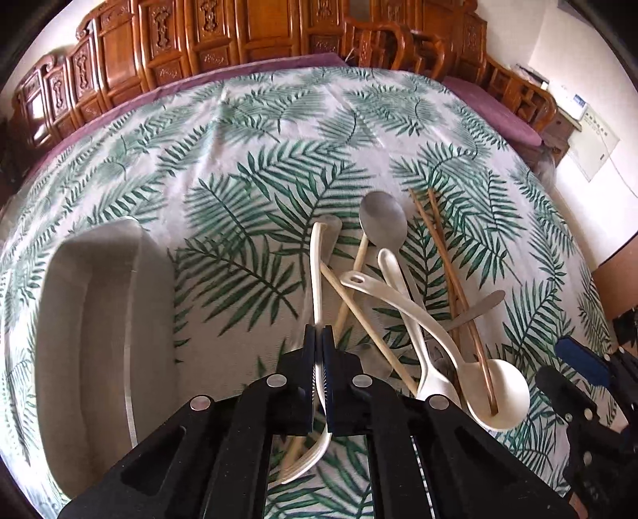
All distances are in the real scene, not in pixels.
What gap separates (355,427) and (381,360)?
0.091 metres

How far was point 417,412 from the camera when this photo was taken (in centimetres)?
6.6

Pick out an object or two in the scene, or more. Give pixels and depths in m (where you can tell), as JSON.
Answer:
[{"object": "grey oblong tray", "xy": [104, 319]}, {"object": "metal spoon", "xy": [382, 217], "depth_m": 0.188}, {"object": "cream plastic fork", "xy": [316, 255]}]

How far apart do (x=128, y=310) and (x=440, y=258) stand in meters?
0.224

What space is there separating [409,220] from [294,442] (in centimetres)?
19.4

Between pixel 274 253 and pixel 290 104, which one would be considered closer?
pixel 274 253

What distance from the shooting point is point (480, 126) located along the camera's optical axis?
0.326m

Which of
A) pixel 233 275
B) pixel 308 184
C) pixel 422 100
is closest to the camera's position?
pixel 233 275

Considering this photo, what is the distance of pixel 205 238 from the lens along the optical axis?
0.187 metres

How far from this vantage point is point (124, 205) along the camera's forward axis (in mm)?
205

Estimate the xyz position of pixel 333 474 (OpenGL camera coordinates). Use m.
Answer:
(0.010, -0.126, -0.115)

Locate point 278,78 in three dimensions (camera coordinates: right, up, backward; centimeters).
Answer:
(-7.6, 36.8, -35.7)

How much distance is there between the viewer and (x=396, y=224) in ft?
0.625

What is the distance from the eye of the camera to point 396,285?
170 millimetres

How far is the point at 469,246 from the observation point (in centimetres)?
19.5

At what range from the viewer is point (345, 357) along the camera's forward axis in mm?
94

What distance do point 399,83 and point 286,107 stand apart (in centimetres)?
28.0

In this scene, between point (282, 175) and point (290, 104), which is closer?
point (282, 175)
